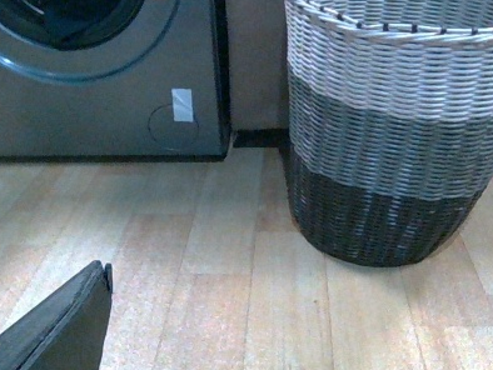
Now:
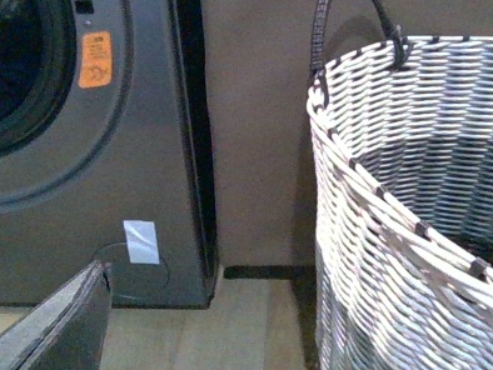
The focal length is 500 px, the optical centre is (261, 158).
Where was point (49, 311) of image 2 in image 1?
on the gripper
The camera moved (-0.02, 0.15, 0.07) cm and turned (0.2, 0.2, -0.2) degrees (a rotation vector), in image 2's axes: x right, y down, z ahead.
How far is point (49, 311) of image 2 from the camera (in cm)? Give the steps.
Match in image 1: it moves with the camera, so can't triangulate
Depth by eye ≈ 8.3 cm
